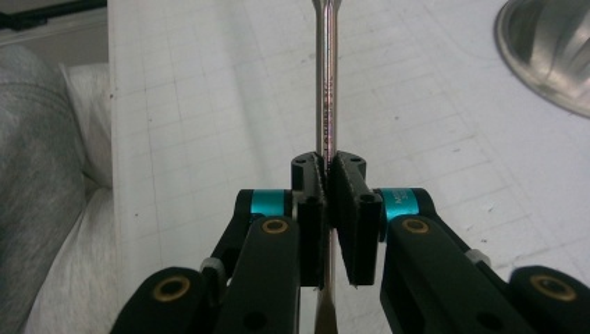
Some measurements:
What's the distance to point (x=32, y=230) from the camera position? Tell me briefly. 8.9 in, roughly.
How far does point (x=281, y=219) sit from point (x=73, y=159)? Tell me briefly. Just about 11.1 in.
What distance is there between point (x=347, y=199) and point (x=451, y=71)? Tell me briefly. Roughly 7.7 in in a straight line.
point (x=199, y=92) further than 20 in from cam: no
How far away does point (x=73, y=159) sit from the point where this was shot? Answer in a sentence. It's 10.7 in away.
